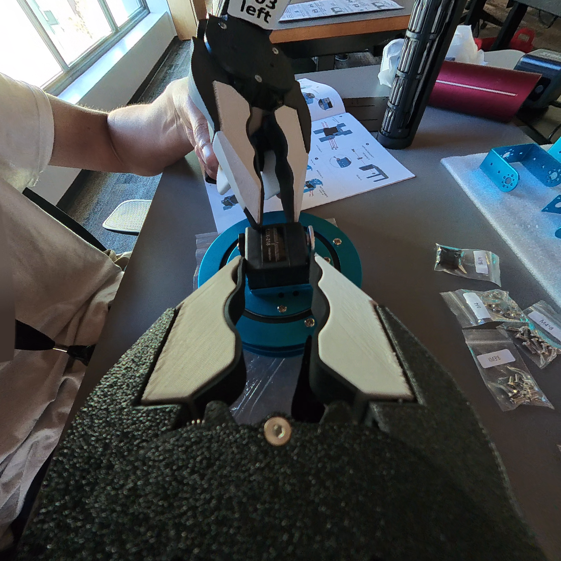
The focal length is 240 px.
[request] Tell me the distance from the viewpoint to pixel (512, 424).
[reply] 172 millimeters.
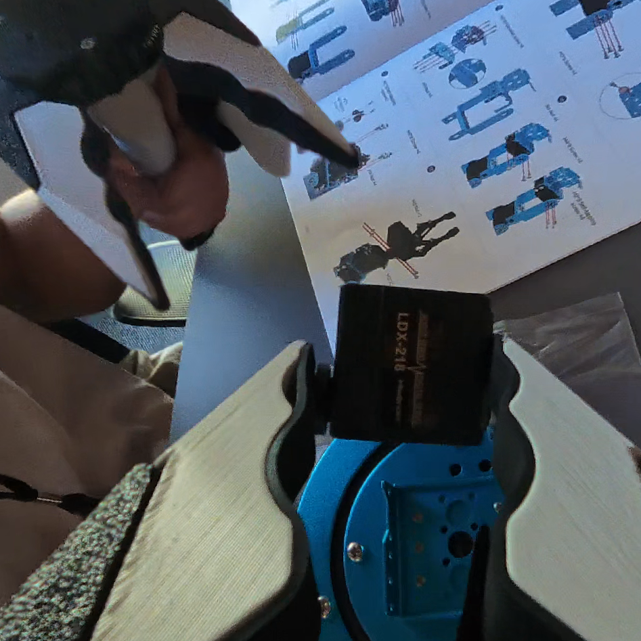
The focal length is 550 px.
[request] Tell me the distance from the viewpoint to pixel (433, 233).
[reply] 320 millimeters.
